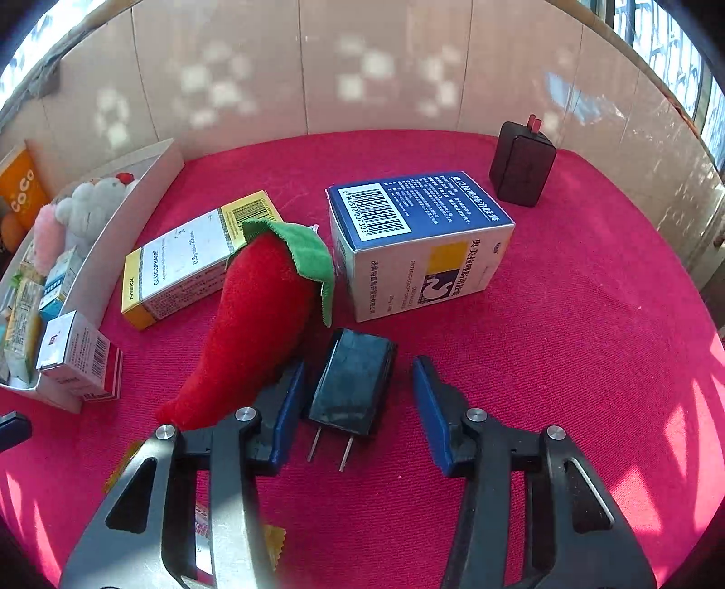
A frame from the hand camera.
Question: Can you tell how far the blue-and-white box located at [417, 239] is from the camera?
A) 73 millimetres
B) 51 millimetres
C) 106 millimetres
Answer: C) 106 millimetres

Question: Need to know the nearer one: the flat black charger located at [351, 380] or the black adapter located at [521, 166].
A) the black adapter
B) the flat black charger
Answer: B) the flat black charger

Question: In this picture, how far from the camera is the surface at [254, 208]?
A) 317 millimetres
B) 167 millimetres
C) 602 millimetres
Answer: B) 167 millimetres

Question: Between the red plush chili located at [258, 326] and the yellow-and-white box located at [194, 258], what's the distance?
A) 37 millimetres
B) 18 millimetres
C) 9 millimetres
D) 78 millimetres
Answer: D) 78 millimetres

Question: Tell me which of the yellow-and-white box located at [194, 258] and the red plush chili located at [258, 326] sits nearer to the lens.
A) the red plush chili
B) the yellow-and-white box
Answer: A) the red plush chili

Question: depth from camera for the surface at [252, 127]
A) 276 millimetres
B) 154 millimetres
Answer: A) 276 millimetres

